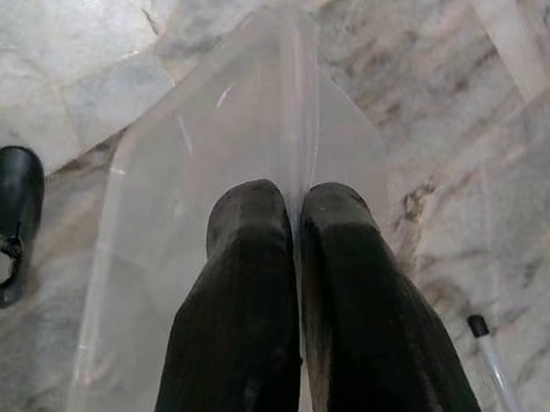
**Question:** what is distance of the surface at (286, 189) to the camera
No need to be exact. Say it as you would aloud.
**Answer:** Ninety-six millimetres.

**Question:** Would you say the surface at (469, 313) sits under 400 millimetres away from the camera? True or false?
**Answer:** False.

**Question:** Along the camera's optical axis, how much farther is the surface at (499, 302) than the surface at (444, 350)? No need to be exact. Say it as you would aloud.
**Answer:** Seven hundred ninety-two millimetres.

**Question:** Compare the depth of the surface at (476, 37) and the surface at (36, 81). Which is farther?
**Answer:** The surface at (476, 37).

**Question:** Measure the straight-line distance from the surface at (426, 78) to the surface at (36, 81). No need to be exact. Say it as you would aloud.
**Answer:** Five hundred sixty-seven millimetres.

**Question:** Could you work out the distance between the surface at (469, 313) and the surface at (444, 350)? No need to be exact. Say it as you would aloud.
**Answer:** Eight hundred forty-eight millimetres.

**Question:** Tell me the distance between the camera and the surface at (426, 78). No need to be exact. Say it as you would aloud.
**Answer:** Seven hundred fifty-nine millimetres.

